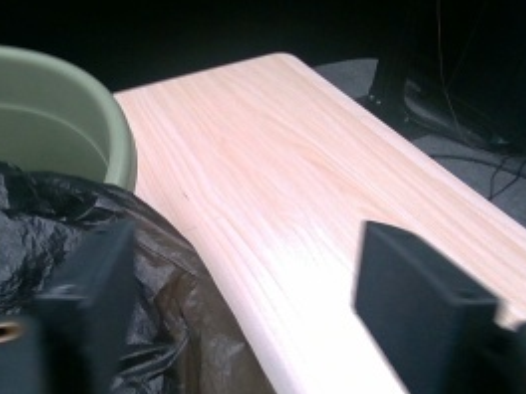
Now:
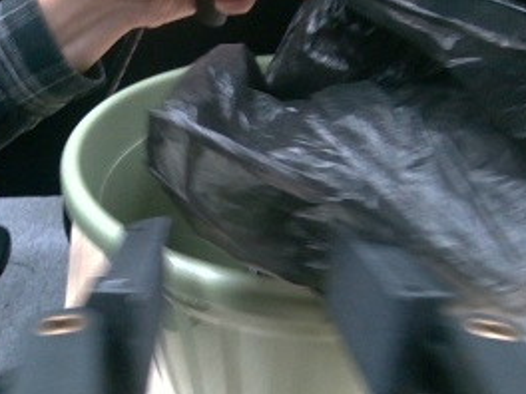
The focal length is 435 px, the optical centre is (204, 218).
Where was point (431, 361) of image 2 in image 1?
on the gripper
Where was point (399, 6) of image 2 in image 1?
moved
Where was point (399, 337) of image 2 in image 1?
on the gripper
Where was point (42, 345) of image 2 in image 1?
on the gripper
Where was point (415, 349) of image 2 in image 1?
on the gripper
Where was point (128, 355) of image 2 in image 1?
on the gripper
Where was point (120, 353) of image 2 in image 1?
on the gripper
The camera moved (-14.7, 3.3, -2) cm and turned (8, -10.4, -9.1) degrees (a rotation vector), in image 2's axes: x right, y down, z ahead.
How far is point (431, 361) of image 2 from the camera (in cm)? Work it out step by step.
In image 1: it moves with the camera, so can't triangulate
Depth by eye ≈ 6.7 cm
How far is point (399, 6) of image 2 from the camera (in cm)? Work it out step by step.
In image 1: it moved, so can't triangulate
Depth by eye ≈ 14.0 cm
